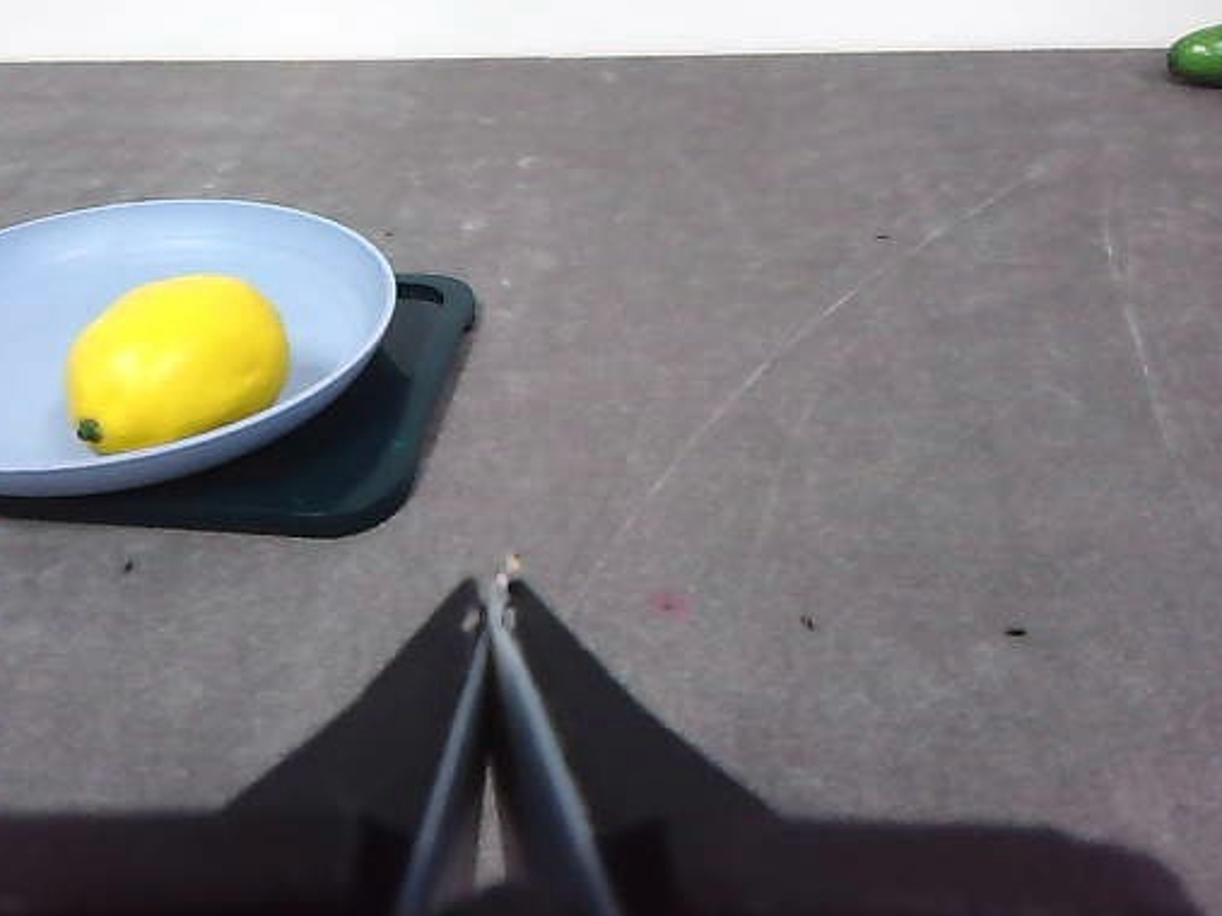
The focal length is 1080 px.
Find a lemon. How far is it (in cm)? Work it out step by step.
Pixel: (186, 353)
Endpoints: (67, 389), (282, 325)
Span in pixels = sqrt((282 - 67)^2 + (389 - 325)^2) = 224 px
True span ≈ 6.8 cm
Depth = focal length * true span / span in pixels = 1080 * 6.8 / 224 = 32.8 cm
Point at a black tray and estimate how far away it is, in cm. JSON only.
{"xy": [336, 473], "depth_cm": 34.8}
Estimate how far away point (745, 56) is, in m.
0.71
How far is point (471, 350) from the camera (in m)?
0.42
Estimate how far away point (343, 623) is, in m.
0.30
